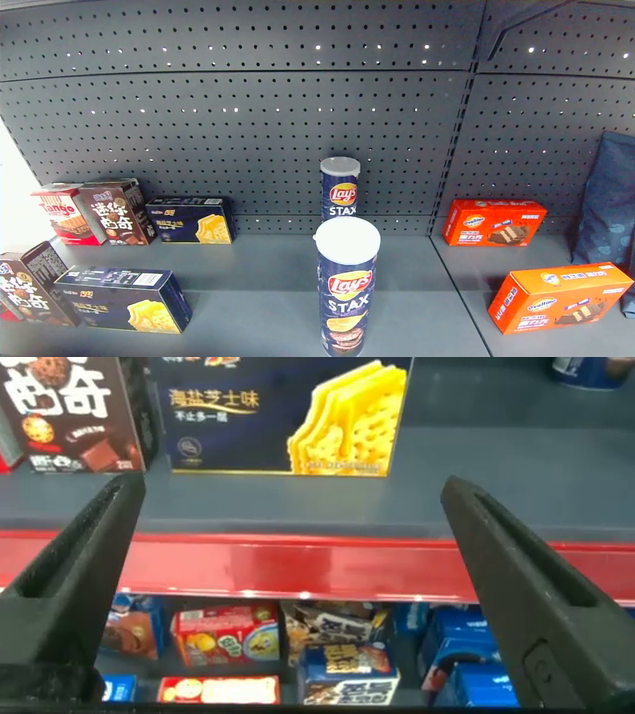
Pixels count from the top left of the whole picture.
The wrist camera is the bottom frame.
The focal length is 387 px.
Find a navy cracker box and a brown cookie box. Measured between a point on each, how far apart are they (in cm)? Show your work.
Navy cracker box: at (291, 404), depth ≈ 24.7 cm
Brown cookie box: at (46, 380), depth ≈ 23.8 cm
Gap in the image plane ≈ 15.4 cm
Depth gap = 24.7 - 23.8 = 0.9 cm
Straight-line distance = √(gap in the image plane² + depth gap²) = √(15.4² + 0.9²) = 15.4 cm
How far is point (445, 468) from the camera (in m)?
0.28
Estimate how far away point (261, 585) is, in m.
0.24
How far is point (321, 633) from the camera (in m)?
0.51
